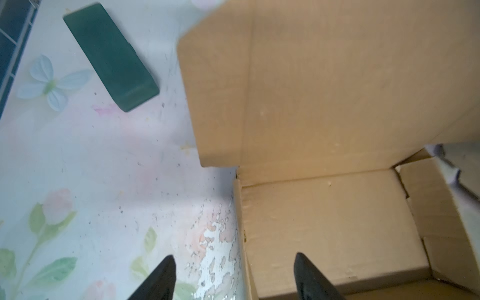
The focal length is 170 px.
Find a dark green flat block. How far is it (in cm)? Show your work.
Pixel: (111, 57)
Edge pixels: (92, 66), (129, 43)
Apparent size = sqrt((129 - 92)**2 + (66 - 43)**2) = 44 px
Physical size ~ 6.9 cm
Distance = focal length * physical size / apparent size = 170 * 6.9 / 44 = 26.7 cm
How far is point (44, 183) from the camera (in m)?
0.246
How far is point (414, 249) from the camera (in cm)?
25.6
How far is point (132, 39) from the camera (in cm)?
32.5
